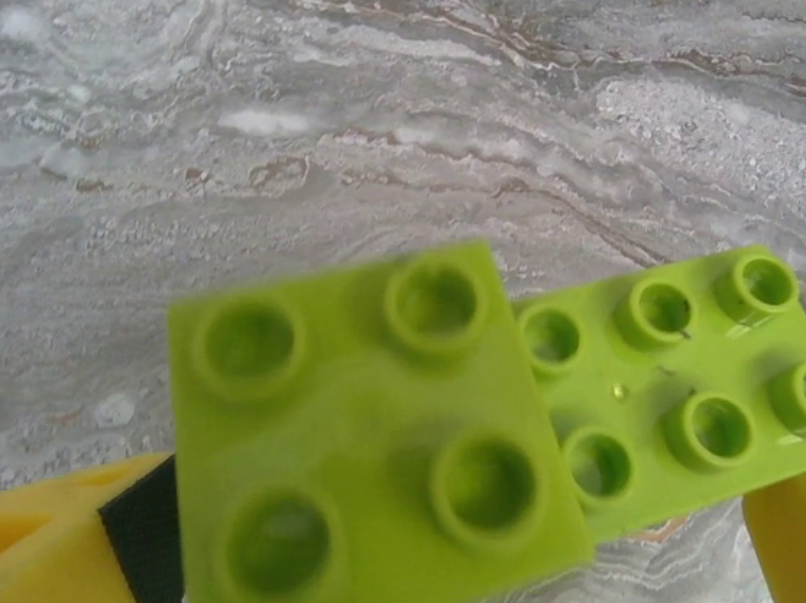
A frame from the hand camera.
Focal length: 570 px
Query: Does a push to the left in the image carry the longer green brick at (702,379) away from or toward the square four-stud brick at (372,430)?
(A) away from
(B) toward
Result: (B)
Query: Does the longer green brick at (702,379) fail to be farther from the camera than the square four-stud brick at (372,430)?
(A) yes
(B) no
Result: (B)
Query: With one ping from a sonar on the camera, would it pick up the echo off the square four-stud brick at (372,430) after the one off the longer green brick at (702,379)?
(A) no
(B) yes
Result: (A)
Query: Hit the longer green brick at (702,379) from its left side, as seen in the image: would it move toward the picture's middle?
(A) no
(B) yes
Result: (A)
